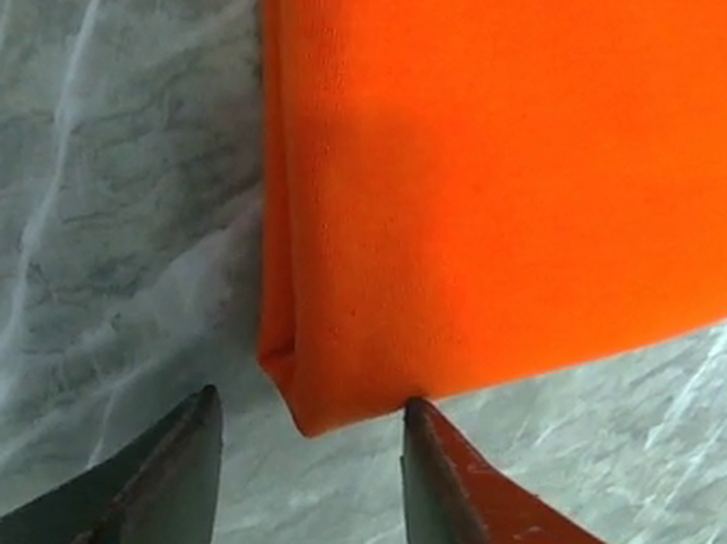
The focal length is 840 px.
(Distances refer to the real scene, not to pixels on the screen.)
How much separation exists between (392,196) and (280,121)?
22mm

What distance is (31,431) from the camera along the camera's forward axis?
13.6 cm

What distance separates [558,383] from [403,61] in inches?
3.95

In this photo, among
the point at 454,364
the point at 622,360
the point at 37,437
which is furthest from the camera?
the point at 622,360

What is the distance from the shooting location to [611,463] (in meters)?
0.23

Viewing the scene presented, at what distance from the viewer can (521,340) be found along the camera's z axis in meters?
0.17

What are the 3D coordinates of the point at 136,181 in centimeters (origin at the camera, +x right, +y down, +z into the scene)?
(-3.4, -1.3, 12.6)

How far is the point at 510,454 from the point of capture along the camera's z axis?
8.02 inches

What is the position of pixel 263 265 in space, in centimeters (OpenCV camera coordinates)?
(-1.7, -0.1, 14.2)

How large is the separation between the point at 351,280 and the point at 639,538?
0.17 meters

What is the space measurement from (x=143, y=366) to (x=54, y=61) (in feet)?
0.17

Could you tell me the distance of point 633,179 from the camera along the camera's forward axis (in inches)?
6.36

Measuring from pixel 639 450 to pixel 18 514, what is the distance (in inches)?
7.27

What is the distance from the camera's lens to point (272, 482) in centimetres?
16.9

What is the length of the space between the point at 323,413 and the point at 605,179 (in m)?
0.07

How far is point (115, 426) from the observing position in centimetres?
14.4

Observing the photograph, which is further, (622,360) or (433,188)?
(622,360)

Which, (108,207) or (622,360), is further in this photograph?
(622,360)

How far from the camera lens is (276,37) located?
0.12m

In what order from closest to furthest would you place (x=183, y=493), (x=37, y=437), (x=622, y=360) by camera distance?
1. (x=183, y=493)
2. (x=37, y=437)
3. (x=622, y=360)

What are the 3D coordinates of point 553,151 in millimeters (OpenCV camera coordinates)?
(33, -21, 150)

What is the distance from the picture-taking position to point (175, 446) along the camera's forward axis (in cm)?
11.5

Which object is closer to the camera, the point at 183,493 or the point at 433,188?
the point at 183,493
